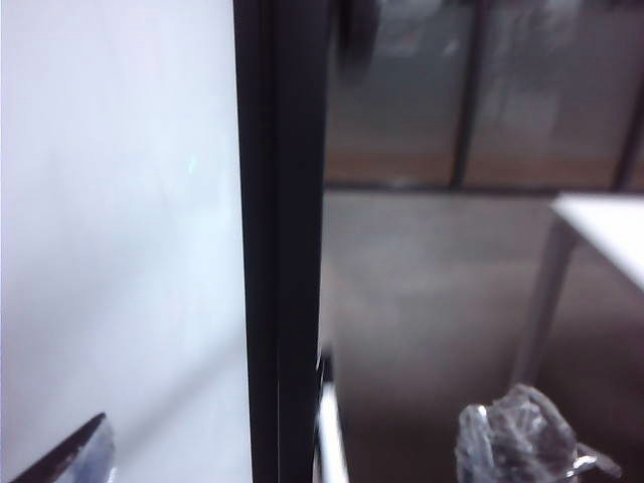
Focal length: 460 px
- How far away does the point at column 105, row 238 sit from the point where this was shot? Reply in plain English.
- The distance from the camera to the point at column 105, row 238 is 8.7 inches.
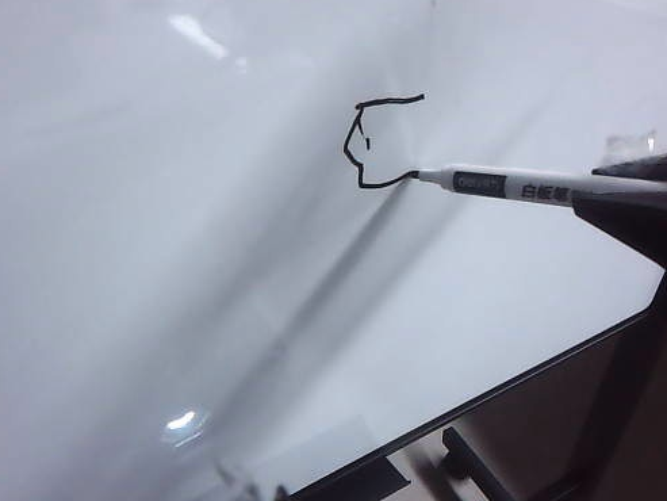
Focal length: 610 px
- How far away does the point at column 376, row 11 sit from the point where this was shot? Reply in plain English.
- The distance from the camera to the point at column 376, row 11 is 10.7 inches.
